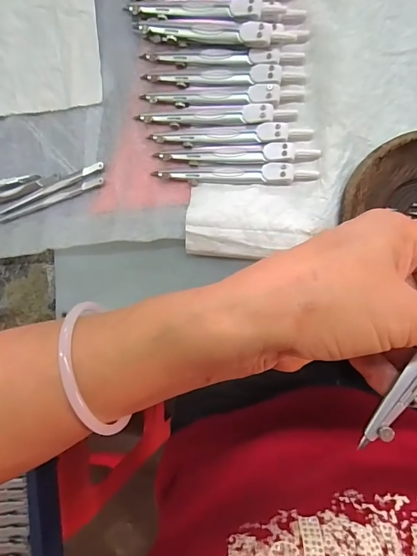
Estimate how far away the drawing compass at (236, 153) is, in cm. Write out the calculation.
Edges: (155, 157), (319, 150)
Actual span ≈ 12.9 cm
Apparent span = √((319 - 155)² + (157 - 150)²) = 164 px
Focal length ≈ 380 px
Depth = focal length · actual span / apparent span = 380 · 12.9 / 164 = 29.9 cm
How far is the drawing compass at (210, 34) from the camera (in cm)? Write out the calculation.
Edges: (135, 31), (308, 34)
Actual span ≈ 13.5 cm
Apparent span = √((308 - 135)² + (34 - 31)²) = 173 px
Depth = focal length · actual span / apparent span = 380 · 13.5 / 173 = 29.7 cm
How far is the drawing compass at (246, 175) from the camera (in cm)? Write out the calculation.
Edges: (152, 174), (319, 174)
Actual span ≈ 13.1 cm
Apparent span = 319 - 152 = 167 px
Depth = focal length · actual span / apparent span = 380 · 13.1 / 167 = 29.8 cm
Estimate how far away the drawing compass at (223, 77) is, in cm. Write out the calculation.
Edges: (141, 78), (304, 73)
Actual span ≈ 13.0 cm
Apparent span = √((304 - 141)² + (78 - 73)²) = 163 px
Depth = focal length · actual span / apparent span = 380 · 13.0 / 163 = 30.3 cm
